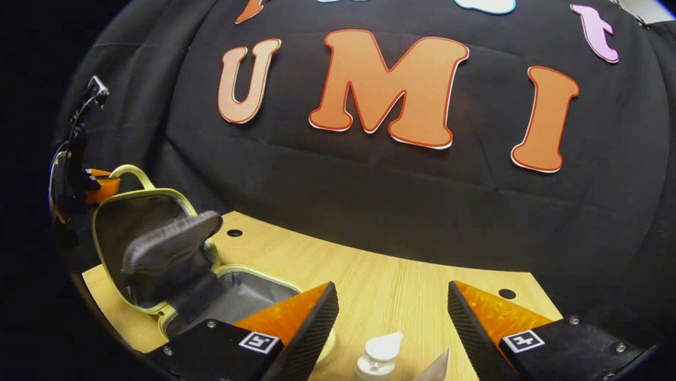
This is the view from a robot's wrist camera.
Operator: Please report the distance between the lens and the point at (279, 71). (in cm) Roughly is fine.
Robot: 59 cm
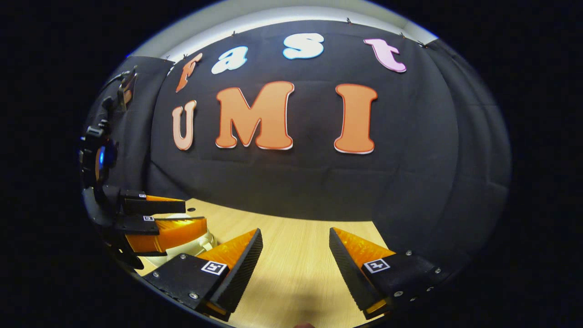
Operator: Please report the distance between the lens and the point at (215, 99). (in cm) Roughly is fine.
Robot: 56 cm
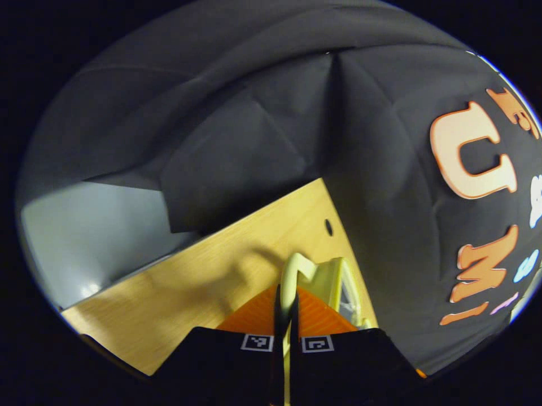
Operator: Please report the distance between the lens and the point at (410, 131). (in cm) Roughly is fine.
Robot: 40 cm
